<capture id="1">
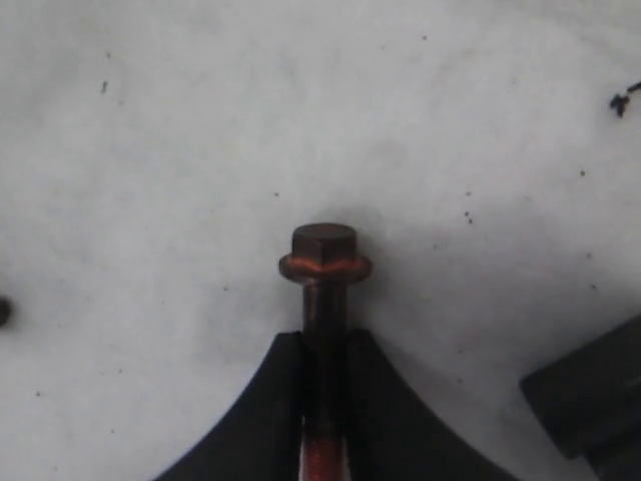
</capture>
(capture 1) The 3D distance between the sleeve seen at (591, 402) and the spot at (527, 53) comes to 7.1 cm.
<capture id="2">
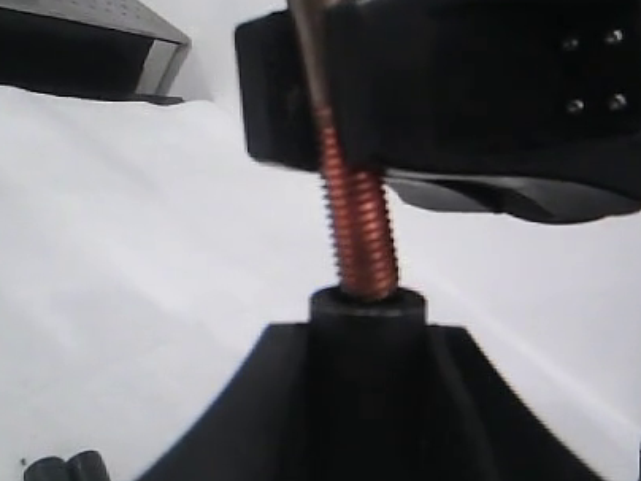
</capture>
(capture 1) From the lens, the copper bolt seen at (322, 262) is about 9.9 cm away.
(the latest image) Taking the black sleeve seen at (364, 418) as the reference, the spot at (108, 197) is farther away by 50.0 cm.
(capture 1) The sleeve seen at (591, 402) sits 9.8 cm from the camera.
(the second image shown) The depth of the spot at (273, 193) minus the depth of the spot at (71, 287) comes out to 29.4 cm.
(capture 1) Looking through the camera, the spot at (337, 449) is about 10.9 cm away.
